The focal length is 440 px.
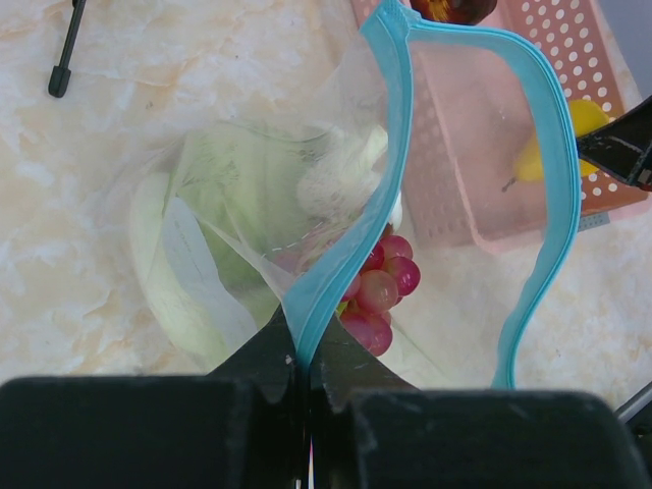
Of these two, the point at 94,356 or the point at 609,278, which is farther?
the point at 609,278

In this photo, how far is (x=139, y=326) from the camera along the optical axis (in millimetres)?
315

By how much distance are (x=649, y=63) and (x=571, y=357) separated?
15.83 inches

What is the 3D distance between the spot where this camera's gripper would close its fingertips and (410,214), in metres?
0.276

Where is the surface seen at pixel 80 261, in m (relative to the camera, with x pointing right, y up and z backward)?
(-0.176, -0.012, -0.307)

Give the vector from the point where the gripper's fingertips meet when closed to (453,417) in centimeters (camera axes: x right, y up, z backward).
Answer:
(1.6, 0.7, 11.6)

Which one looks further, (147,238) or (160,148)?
(160,148)

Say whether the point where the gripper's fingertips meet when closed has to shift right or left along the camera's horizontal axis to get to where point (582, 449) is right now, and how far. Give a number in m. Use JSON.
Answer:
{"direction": "right", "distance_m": 0.025}

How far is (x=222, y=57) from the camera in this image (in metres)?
0.368

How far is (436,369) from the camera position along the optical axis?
15.66 inches

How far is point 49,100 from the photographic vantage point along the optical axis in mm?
315

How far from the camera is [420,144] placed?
1.207 feet

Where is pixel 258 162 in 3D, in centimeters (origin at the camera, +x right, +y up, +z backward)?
(-4.9, 5.9, -31.6)

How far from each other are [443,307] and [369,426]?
0.394 metres

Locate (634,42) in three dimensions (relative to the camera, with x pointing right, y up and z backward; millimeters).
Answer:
(393, 258, -574)

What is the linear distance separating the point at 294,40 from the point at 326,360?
0.372 meters

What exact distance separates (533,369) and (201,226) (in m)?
0.349

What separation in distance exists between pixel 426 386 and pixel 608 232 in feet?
0.941

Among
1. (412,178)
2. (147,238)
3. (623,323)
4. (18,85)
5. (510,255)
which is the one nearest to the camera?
(147,238)

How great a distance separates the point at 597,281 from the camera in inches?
18.99

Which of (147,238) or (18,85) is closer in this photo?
(147,238)

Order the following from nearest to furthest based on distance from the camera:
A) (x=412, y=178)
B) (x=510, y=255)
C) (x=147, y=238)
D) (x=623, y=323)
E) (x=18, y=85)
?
(x=147, y=238), (x=18, y=85), (x=412, y=178), (x=510, y=255), (x=623, y=323)

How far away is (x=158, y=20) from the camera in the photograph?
1.157ft

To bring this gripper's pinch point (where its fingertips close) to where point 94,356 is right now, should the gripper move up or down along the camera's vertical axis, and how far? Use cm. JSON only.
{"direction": "down", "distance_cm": 5.9}

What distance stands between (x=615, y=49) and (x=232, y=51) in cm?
48.0

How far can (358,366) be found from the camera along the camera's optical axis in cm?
8.4

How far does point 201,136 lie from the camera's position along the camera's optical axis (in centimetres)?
32.2
